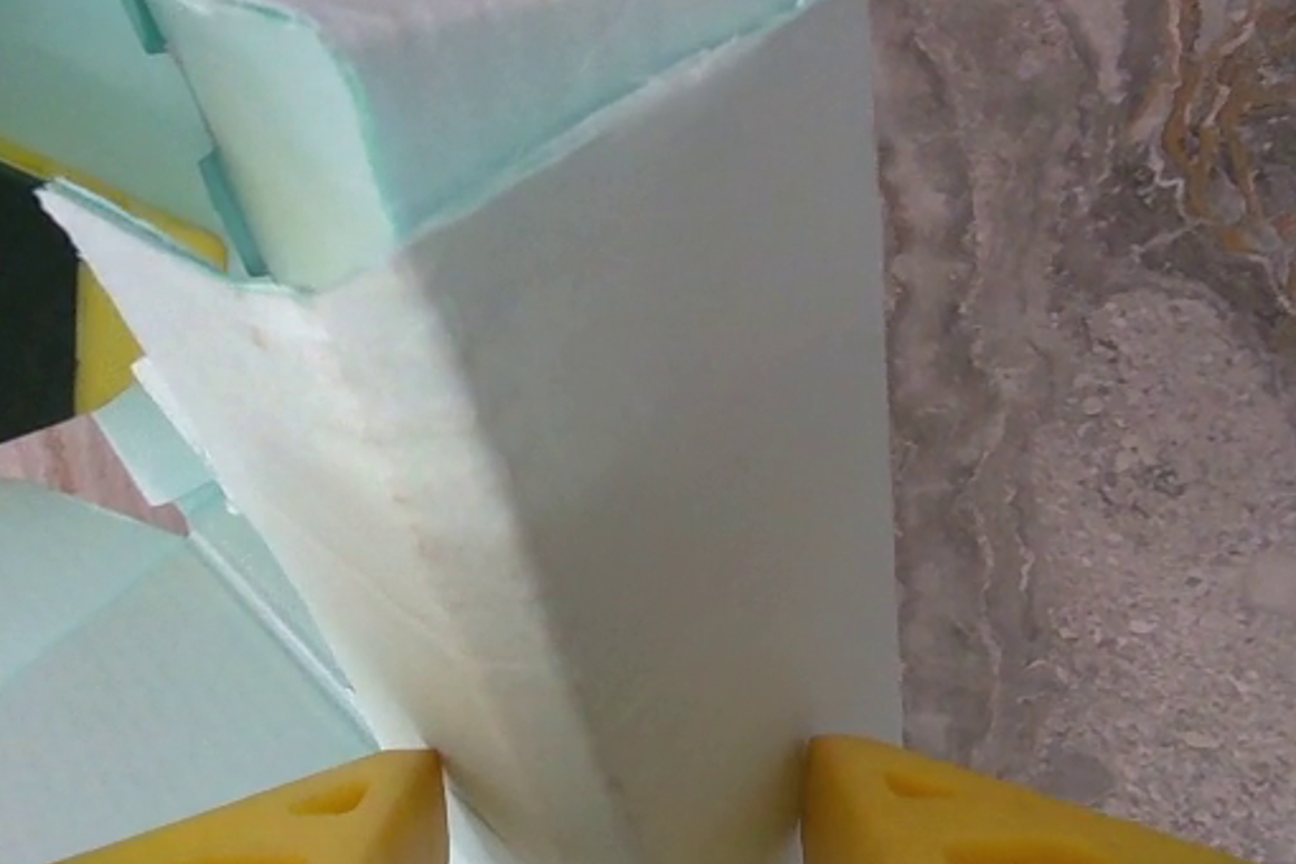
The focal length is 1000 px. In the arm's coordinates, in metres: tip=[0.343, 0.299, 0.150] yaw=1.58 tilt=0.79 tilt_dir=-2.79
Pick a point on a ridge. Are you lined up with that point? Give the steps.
Ridge: at (623, 783)
Going straight down, the gripper lands at: (624, 791)
Error right in the image ≈ 0.005 m
Error up in the image ≈ 0.002 m
Image right, in the arm's axes = (cos(yaw), sin(yaw)) = (cos(1.58), sin(1.58)) = (-0.009, 1.000)
Image up, in the arm's axes = (-sin(yaw), cos(yaw)) = (-1.000, -0.009)
Move = error right × image right + error up × image up = 0.005 × (-0.009, 1.000) + 0.002 × (-1.000, -0.009) = (-0.002, 0.005) m
Goal = tip + move = (0.343, 0.299) + (-0.002, 0.005) = (0.341, 0.304) m
Distance to move = √((-0.002)² + 0.005²) = 0.005 m
Lined up (within 0.02 m)? 0.005 < 0.02, so yes
